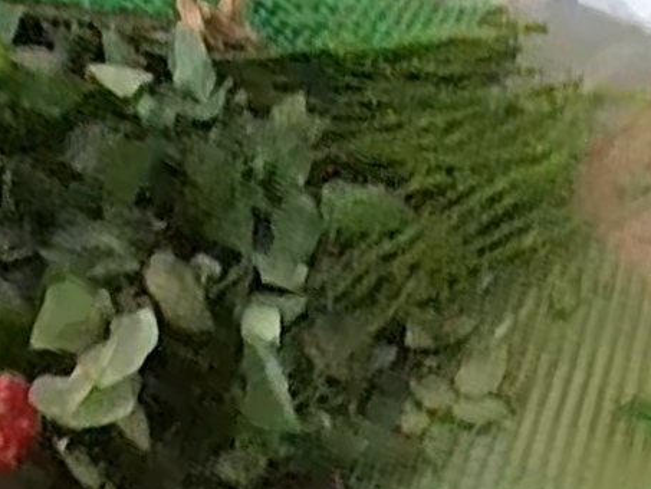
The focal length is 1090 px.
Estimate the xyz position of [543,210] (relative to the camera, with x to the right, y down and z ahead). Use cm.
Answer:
(19.9, -3.1, 98.7)

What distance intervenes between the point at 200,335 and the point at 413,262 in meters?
0.25

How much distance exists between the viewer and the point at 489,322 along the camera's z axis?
909 mm

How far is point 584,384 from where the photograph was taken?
859mm

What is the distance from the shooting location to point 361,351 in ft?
2.79

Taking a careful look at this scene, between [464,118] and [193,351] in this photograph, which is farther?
[464,118]

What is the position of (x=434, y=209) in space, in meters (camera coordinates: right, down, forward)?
(0.093, -0.030, 0.922)

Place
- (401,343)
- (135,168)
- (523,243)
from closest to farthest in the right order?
(135,168), (401,343), (523,243)

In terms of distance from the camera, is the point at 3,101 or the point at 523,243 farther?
the point at 523,243

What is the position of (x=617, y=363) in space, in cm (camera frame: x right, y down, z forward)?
(23.8, 9.6, 87.2)

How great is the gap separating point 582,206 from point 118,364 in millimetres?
539

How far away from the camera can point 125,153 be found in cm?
77.1

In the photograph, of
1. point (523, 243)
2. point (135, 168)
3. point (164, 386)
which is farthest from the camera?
point (523, 243)

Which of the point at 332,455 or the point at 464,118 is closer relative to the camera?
the point at 332,455

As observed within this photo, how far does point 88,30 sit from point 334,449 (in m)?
0.37

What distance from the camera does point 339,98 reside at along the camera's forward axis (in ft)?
3.05

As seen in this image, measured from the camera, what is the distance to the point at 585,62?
1178 millimetres

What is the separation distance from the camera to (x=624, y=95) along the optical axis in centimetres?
112.8

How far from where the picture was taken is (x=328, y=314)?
2.654ft

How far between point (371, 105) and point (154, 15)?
7.63 inches

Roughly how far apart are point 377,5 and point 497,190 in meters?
0.21

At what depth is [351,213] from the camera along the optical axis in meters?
0.82

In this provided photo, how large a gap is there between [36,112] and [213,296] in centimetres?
19.7
